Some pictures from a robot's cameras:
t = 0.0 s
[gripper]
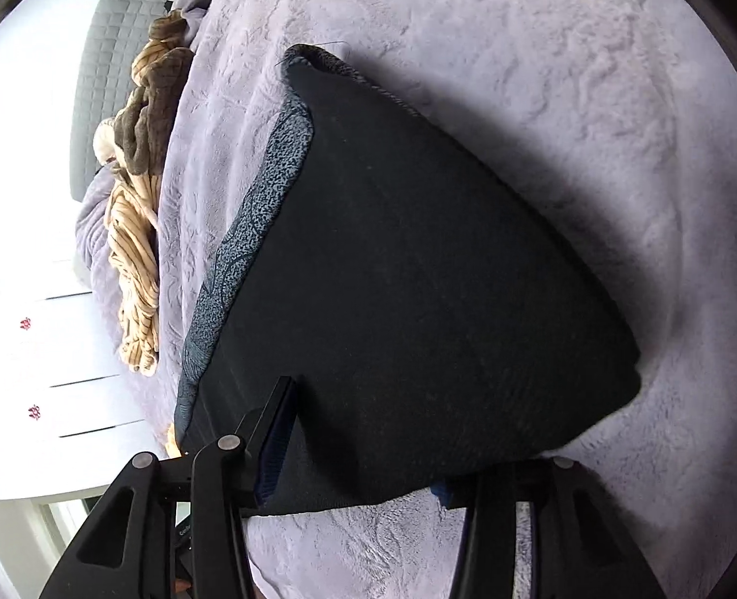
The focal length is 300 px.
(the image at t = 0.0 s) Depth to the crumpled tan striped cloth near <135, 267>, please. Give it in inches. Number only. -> 18.9
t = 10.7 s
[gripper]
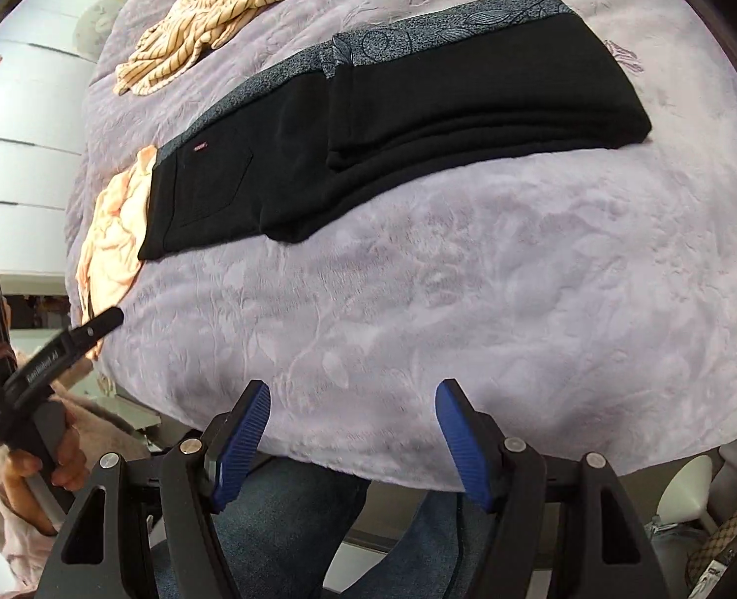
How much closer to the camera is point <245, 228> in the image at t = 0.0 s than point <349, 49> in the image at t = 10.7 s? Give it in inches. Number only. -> 2.2
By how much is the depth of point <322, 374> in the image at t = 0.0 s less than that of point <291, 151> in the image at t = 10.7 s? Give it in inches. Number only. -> 4.8
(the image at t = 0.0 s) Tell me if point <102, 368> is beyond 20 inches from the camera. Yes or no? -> Yes
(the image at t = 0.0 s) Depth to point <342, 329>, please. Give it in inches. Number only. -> 4.2
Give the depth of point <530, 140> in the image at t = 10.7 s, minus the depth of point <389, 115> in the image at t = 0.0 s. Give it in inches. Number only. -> 3.0
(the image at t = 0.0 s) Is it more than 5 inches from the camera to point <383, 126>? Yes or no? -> No
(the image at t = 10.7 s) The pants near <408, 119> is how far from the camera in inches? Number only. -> 7.0
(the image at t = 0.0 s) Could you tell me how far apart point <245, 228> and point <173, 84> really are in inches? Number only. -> 17.3
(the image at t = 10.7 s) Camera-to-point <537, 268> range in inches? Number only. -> 6.0
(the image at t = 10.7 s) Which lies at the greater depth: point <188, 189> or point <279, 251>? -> point <188, 189>
